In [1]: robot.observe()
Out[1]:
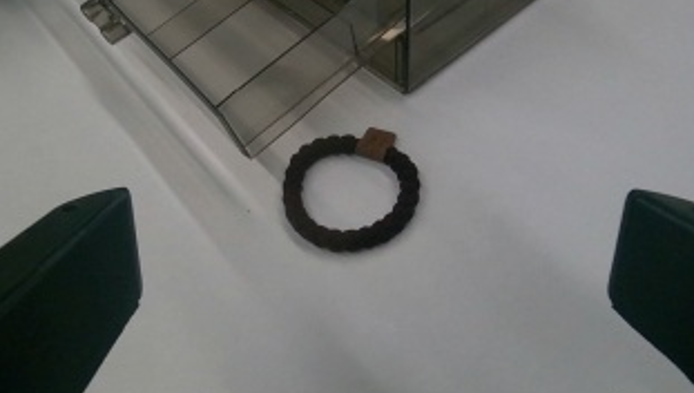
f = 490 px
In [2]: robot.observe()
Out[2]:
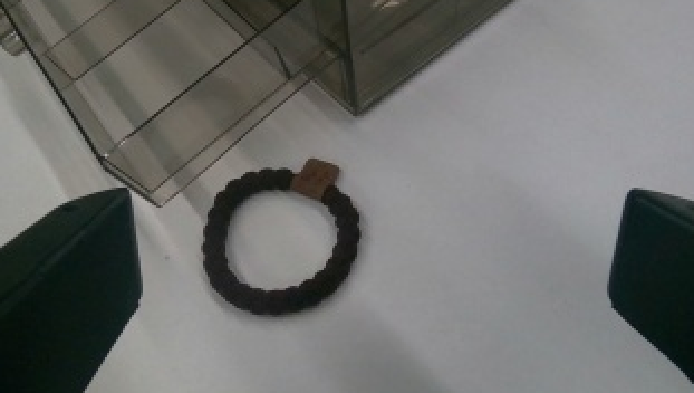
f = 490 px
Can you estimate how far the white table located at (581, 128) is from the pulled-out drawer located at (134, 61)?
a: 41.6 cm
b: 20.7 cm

b

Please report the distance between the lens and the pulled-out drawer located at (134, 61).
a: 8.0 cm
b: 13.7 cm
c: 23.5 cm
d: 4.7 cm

c

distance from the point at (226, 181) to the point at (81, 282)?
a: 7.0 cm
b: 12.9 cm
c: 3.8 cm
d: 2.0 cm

b

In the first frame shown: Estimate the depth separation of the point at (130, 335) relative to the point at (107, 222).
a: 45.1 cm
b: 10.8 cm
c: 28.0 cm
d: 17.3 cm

b

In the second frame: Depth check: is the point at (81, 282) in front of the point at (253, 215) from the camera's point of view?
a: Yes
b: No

a

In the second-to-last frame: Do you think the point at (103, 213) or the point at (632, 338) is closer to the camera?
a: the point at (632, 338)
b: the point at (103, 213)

b

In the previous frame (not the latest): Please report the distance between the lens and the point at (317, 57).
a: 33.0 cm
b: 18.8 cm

b

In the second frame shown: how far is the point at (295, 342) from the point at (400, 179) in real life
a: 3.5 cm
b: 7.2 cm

b

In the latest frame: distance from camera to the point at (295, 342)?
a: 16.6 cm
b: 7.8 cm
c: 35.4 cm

a

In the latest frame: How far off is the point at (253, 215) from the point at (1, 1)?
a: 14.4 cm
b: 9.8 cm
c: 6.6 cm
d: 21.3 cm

a

